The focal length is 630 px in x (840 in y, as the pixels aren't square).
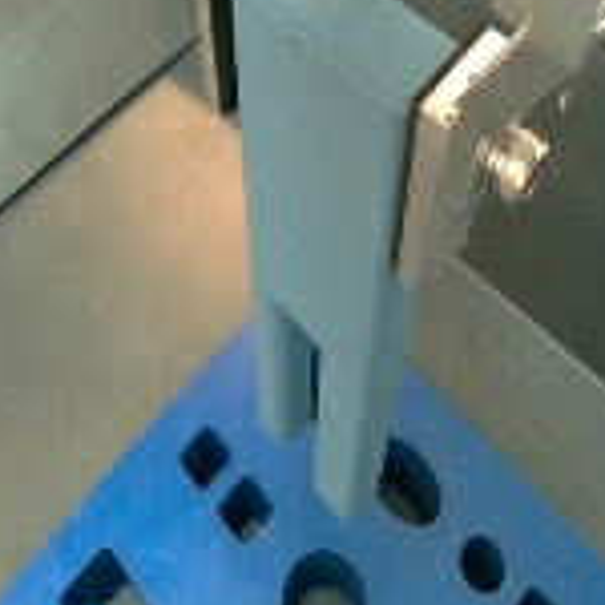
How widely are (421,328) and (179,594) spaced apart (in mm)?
215

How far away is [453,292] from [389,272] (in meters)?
0.34

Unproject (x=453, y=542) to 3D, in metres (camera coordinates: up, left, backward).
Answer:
(-0.093, -0.078, -0.328)

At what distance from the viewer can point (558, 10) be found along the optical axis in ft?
0.32

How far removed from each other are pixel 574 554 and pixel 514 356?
0.424ft

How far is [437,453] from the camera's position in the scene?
1.148 feet

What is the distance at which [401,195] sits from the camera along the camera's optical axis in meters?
0.12

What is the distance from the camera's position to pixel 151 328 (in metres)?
0.45

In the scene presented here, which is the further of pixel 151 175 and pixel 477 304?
pixel 151 175

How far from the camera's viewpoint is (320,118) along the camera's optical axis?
0.13 m

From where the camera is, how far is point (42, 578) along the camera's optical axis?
0.32 metres

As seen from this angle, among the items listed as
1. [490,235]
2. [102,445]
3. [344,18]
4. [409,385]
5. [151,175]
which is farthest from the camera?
[151,175]

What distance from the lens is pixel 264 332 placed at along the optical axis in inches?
7.70

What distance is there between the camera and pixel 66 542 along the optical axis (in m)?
0.33

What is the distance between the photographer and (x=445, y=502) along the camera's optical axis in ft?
1.11

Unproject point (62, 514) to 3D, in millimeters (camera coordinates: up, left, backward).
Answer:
(-99, 149, -390)

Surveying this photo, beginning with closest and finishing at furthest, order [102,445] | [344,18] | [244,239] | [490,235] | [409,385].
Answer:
[344,18] < [409,385] < [102,445] < [490,235] < [244,239]

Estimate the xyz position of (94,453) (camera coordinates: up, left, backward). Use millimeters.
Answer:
(-74, 135, -408)

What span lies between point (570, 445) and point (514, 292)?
0.290 ft

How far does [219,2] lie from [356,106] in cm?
4.0

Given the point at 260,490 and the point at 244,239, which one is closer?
the point at 260,490

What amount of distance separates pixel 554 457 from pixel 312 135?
32.8 cm

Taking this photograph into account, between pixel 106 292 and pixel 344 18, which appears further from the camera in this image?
pixel 106 292
